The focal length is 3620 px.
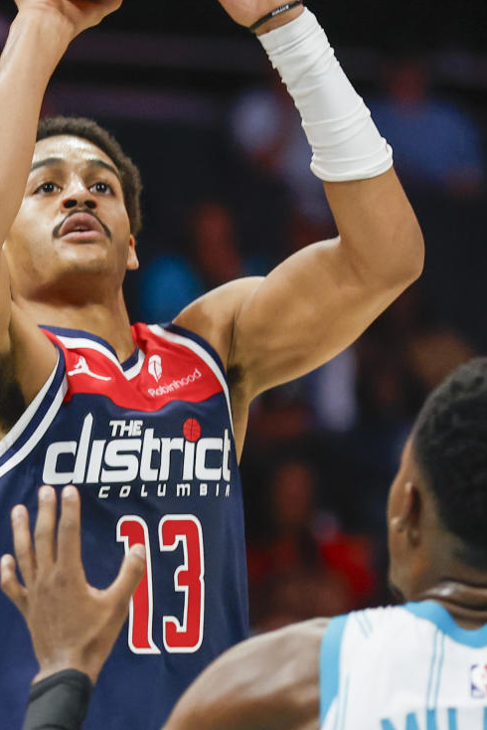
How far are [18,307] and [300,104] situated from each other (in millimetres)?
793

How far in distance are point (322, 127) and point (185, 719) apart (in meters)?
2.98

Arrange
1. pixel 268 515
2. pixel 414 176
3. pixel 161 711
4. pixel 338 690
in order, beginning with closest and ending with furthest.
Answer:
pixel 338 690 < pixel 161 711 < pixel 268 515 < pixel 414 176

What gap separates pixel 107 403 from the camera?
23.6ft

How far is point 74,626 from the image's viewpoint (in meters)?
5.54

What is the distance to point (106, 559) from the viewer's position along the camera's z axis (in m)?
7.05

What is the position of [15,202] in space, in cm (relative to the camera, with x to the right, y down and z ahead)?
(-44, -31, 696)

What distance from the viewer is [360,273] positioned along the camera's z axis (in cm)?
795

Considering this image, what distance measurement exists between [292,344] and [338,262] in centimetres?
23

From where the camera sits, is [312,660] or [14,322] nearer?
[312,660]

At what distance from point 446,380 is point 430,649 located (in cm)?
52

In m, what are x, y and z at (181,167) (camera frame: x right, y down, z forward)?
(-0.35, -1.12, 20.63)

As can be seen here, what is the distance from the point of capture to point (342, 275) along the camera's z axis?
7.95 meters

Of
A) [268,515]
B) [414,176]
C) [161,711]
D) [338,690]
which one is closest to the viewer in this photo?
[338,690]

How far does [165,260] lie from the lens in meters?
18.9

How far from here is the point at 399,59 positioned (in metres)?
22.3

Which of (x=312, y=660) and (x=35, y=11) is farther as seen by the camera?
(x=35, y=11)

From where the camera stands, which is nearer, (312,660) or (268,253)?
(312,660)

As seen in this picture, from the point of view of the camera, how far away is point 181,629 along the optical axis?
23.3ft

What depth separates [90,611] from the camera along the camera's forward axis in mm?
5548

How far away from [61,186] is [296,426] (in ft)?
33.7

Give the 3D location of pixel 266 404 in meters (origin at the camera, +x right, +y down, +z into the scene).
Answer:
(0.12, 0.20, 18.53)

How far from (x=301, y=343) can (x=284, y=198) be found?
12407 millimetres
